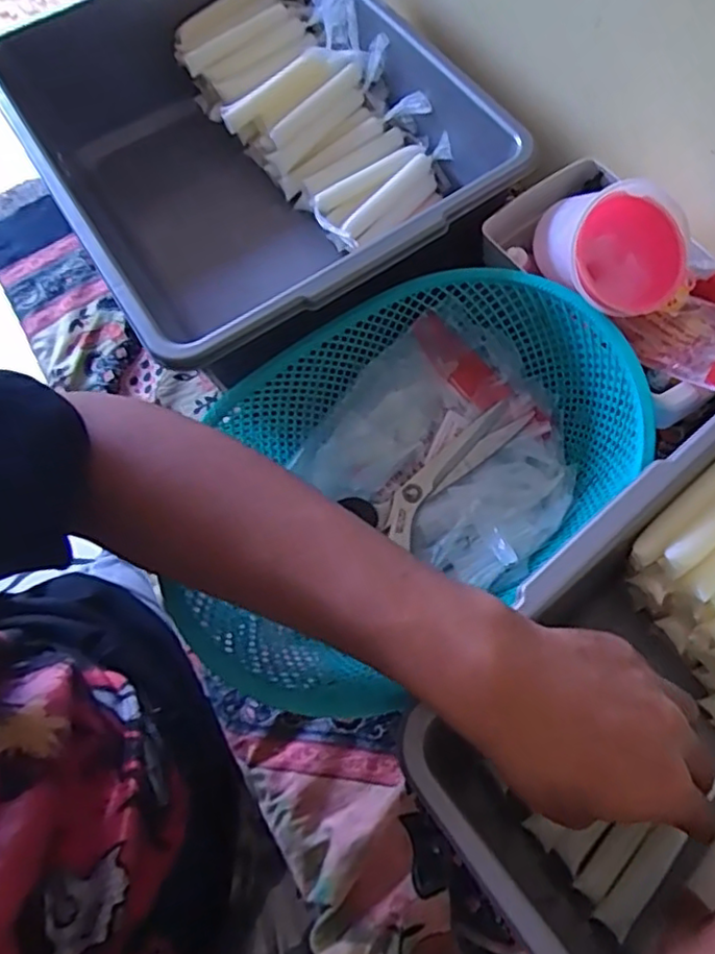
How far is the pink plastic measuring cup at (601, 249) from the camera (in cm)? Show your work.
Endpoints: (532, 249), (689, 249)
Physical span ≈ 10.4 cm
Span in the image = 689 - 532 = 157 px
Focal length ≈ 660 px
Distance from the camera = focal length × physical span / span in the image = 660 × 10.4 / 157 = 43.7 cm
